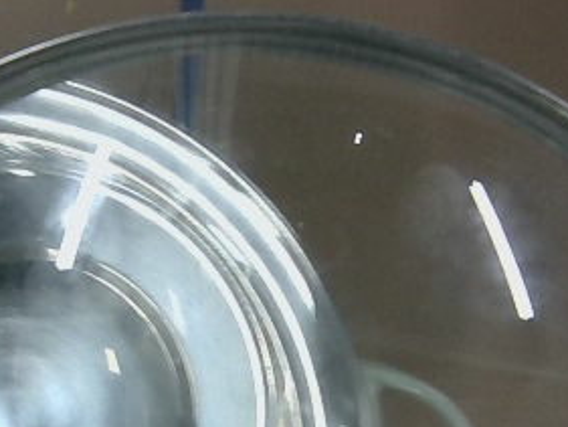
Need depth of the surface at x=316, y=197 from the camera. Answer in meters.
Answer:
0.403 meters, roughly.
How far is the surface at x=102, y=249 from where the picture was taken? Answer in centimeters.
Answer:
Maybe 28.1 centimeters.
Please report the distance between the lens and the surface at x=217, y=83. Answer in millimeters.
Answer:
Roughly 385 millimeters from the viewpoint.
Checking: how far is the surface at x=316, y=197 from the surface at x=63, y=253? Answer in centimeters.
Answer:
Approximately 14.9 centimeters.
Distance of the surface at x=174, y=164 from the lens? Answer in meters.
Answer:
Around 0.246 meters.
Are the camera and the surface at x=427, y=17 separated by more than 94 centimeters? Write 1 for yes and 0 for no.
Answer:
0
